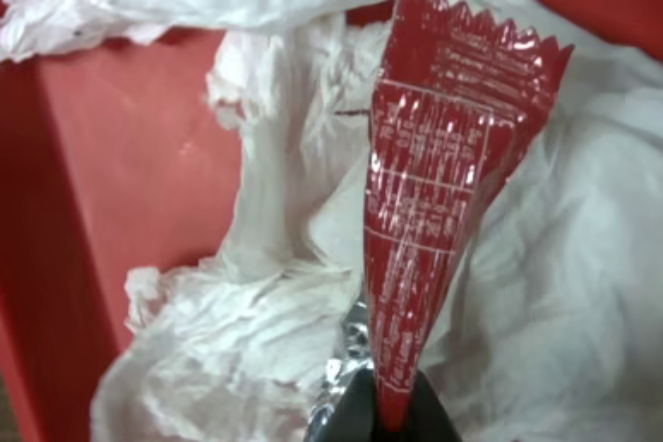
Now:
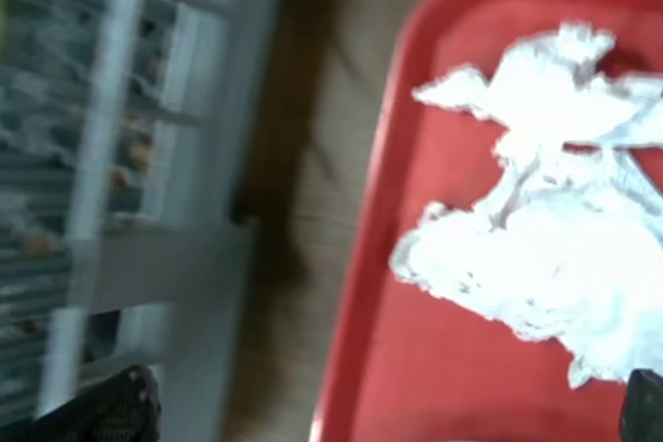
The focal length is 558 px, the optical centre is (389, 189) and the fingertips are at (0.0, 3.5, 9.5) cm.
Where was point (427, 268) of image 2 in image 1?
[193, 413]
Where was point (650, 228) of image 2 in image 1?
[621, 128]
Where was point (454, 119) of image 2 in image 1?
[100, 63]
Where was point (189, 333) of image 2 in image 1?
out of view
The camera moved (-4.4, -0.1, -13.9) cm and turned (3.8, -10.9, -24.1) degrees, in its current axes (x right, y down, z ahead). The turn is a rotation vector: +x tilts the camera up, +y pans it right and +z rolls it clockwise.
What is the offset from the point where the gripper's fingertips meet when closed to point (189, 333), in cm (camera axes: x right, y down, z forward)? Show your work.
Same point in image 1: out of view, so can't triangulate
Depth ~ 27.8 cm
Right of the camera = (x - centre x) * depth / focal length = (189 - 389) * 27.8 / 558 = -10.0 cm
Down from the camera = (y - centre y) * depth / focal length = (333 - 189) * 27.8 / 558 = 7.2 cm
Offset = (right, down, depth) - fingertips = (-10.0, 7.2, 27.8) - (0.0, 3.5, 9.5) = (-10.0, 3.7, 18.3) cm
Would closing now pinch that exact spot? no
